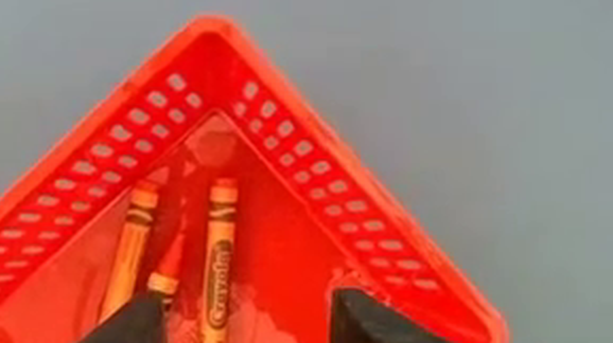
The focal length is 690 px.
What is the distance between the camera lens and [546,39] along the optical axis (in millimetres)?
235

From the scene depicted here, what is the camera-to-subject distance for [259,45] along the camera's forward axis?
0.751ft

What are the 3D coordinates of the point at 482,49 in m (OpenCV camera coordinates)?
(0.054, -0.038, 0.234)

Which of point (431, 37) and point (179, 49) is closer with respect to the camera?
point (179, 49)

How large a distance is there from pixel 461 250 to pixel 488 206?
17 millimetres

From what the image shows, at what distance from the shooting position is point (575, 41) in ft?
0.77

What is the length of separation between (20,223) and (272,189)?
0.270 feet

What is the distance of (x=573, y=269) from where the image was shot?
0.24m

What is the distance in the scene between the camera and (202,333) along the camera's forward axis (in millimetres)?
220

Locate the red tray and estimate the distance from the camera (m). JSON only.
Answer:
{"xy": [3, 308], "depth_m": 0.222}

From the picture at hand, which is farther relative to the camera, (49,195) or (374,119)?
(374,119)

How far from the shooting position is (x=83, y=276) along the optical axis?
0.22 m

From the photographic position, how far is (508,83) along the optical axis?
0.23m

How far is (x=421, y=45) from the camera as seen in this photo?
0.23m

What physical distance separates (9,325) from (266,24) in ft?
0.44

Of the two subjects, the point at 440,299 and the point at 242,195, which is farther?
the point at 242,195

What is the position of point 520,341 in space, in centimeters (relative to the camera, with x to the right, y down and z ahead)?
(6.8, 5.6, 23.4)

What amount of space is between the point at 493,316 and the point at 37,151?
0.15m
